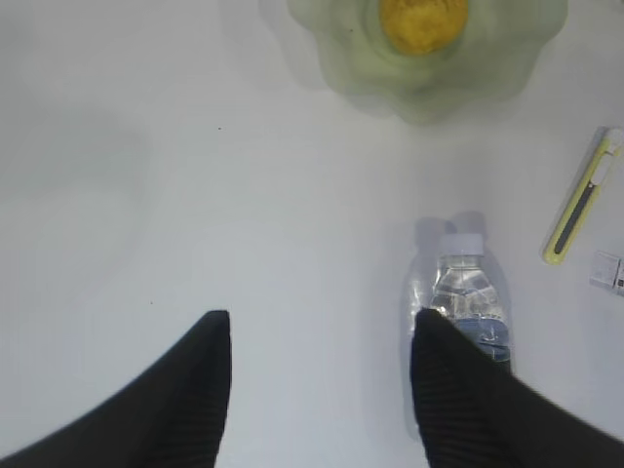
Operator: What's the straight distance from point x=337, y=432 over to point x=579, y=170, in millimetres?
Robot: It comes to 304 mm.
Operator: Please report the distance between the lens and point x=366, y=422. Report lengths in millimetres.
Robot: Maybe 401 mm.
Operator: Distance of point x=579, y=170 from the lens, in millimetres?
Robot: Its depth is about 417 mm.
Operator: For this image, determine the depth of point x=215, y=266. Report lengths in millimetres.
Robot: 416 mm, roughly.
Operator: distance from camera to point x=74, y=143, in millimetres?
Robot: Point x=74, y=143 sits about 430 mm away.
